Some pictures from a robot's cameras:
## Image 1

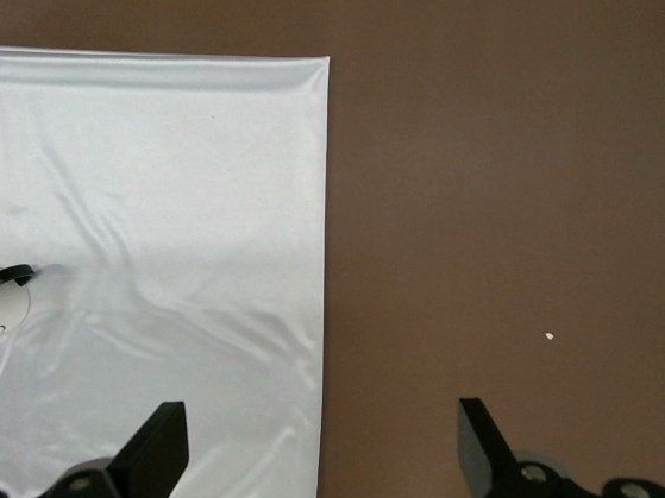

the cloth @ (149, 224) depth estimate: 62.1 centimeters.
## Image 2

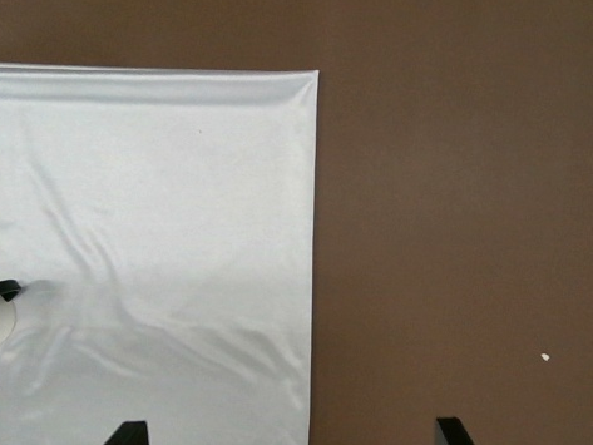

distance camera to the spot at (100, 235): 65.3 centimeters.
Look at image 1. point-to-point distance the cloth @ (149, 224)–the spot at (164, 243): 3.2 centimeters.
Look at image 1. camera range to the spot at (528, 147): 58.2 centimeters.
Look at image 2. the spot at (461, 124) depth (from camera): 60.8 centimeters.
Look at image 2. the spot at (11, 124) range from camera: 66.2 centimeters.
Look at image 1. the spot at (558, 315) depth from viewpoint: 60.3 centimeters.
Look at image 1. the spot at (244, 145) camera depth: 60.3 centimeters.
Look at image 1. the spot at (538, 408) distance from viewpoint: 61.8 centimeters.
